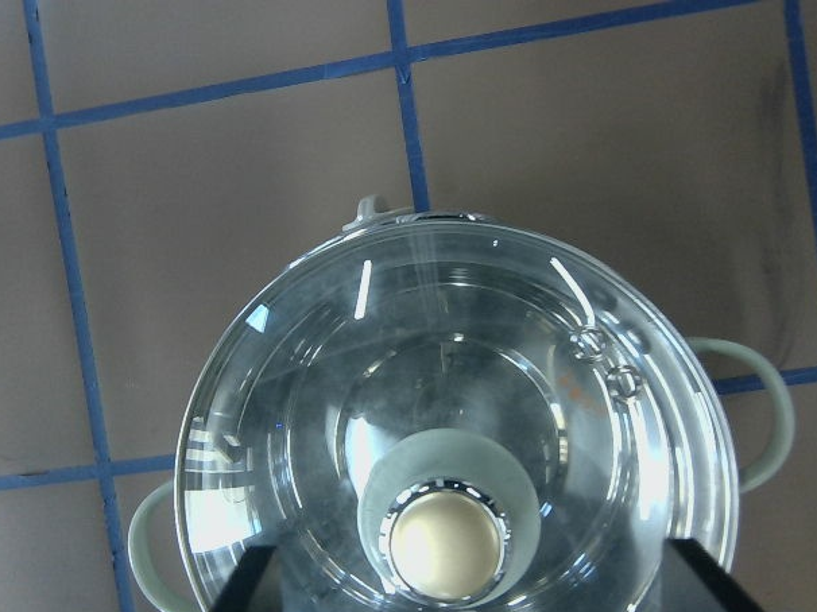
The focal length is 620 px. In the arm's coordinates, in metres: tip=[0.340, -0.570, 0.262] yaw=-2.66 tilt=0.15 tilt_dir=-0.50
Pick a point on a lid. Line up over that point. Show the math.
Lid: at (468, 491)
Spot straight below the gripper: (469, 500)
Gap right in the picture ~ 0.001 m
Gap up in the picture ~ 0.003 m
Picture right, in the arm's axes = (cos(yaw), sin(yaw)) = (cos(-2.66), sin(-2.66)) = (-0.886, -0.463)
Picture up, in the arm's axes = (-sin(yaw), cos(yaw)) = (0.463, -0.886)
Move = gap right * picture right + gap up * picture up = 0.001 * (-0.886, -0.463) + 0.003 * (0.463, -0.886) = (0.001, -0.003) m
Goal = tip + move = (0.340, -0.570) + (0.001, -0.003) = (0.341, -0.573) m
Length of the move = sqrt(0.001**2 + (-0.003)**2) = 0.003 m
Already lined up (within 0.02 m)? 0.003 < 0.02, so yes
